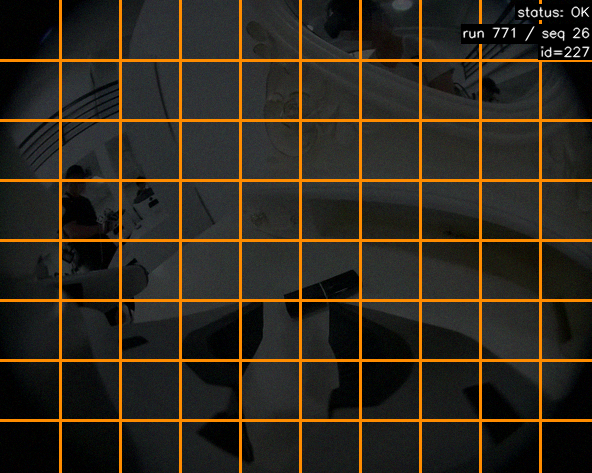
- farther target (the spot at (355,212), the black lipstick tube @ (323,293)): spot at (355,212)
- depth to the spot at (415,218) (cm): 18.2
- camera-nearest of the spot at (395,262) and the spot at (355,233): spot at (395,262)
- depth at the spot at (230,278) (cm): 18.3
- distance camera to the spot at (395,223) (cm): 19.7
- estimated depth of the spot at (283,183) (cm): 16.8
